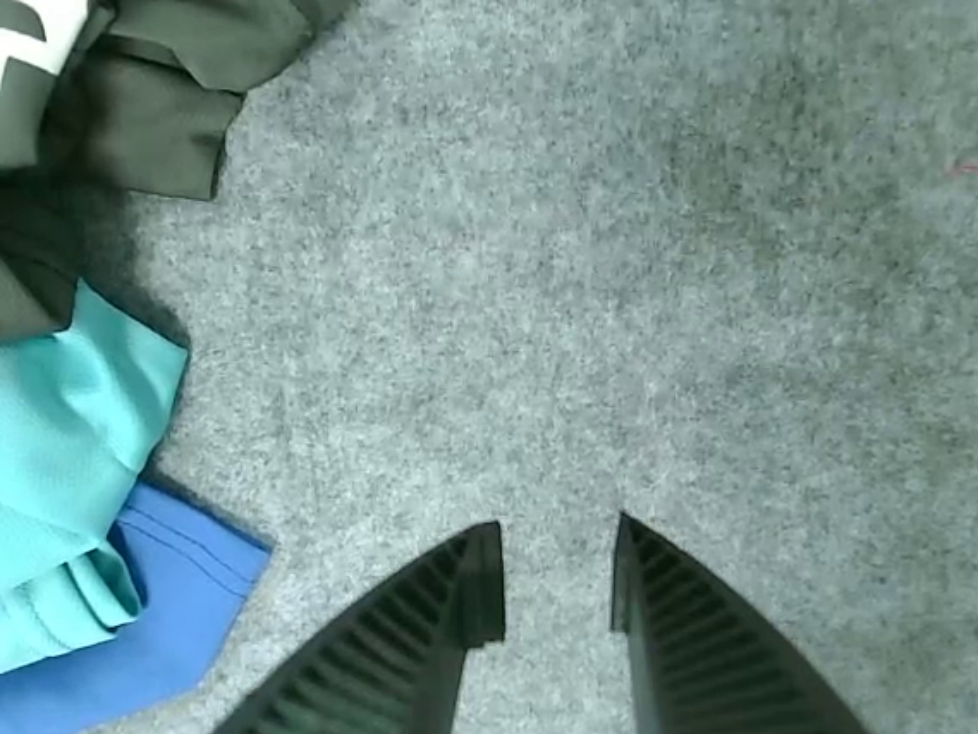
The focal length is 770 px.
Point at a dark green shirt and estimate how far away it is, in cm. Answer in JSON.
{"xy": [165, 85], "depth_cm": 19.9}
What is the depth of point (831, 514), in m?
0.23
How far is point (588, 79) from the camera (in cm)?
20.8
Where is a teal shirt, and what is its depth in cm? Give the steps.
Position in the image: (71, 449)
Edges: (93, 291), (93, 643)
Span in pixels = 643 - 291 = 352 px
Real span ≈ 10.5 cm
Distance = focal length × real span / span in pixels = 770 × 10.5 / 352 = 23.0 cm
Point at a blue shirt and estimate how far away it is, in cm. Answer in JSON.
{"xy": [138, 638], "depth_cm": 24.6}
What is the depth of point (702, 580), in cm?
11.5
